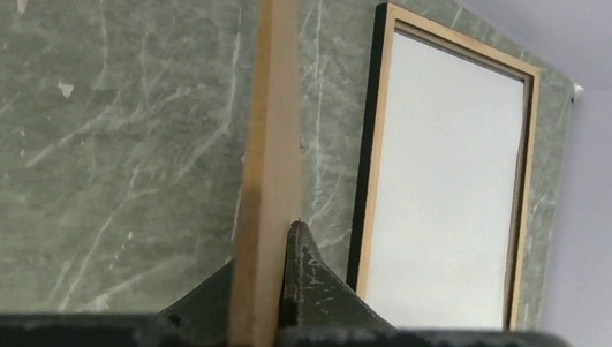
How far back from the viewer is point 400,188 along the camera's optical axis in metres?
0.633

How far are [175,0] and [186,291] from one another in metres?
0.273

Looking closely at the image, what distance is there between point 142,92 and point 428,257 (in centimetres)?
42.7

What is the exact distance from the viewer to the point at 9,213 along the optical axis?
0.389 metres

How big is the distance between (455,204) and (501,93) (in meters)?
0.191

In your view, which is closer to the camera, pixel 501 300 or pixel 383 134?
pixel 383 134

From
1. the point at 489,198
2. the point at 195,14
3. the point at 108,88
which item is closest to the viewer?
the point at 108,88

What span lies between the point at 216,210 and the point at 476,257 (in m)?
0.424

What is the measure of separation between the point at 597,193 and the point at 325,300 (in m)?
0.924

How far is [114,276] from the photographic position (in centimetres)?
43.6

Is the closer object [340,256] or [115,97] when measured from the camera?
[115,97]

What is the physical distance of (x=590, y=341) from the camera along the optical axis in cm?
81.5

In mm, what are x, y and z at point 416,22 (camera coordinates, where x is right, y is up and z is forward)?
(137, 187, 614)

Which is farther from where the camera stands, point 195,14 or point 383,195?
point 383,195

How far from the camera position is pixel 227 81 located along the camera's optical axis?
491mm

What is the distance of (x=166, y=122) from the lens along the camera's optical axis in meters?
0.458

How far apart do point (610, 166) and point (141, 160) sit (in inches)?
31.05

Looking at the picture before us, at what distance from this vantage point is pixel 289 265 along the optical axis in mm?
104

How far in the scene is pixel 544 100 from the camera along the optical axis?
82.5 centimetres

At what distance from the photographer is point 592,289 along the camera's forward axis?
0.830m

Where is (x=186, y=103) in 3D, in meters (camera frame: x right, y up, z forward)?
(-0.113, 0.066, 0.468)

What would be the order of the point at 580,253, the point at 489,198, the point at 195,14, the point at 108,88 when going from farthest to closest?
the point at 580,253 > the point at 489,198 > the point at 195,14 > the point at 108,88

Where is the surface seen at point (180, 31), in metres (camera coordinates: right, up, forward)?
(-0.117, 0.132, 0.462)
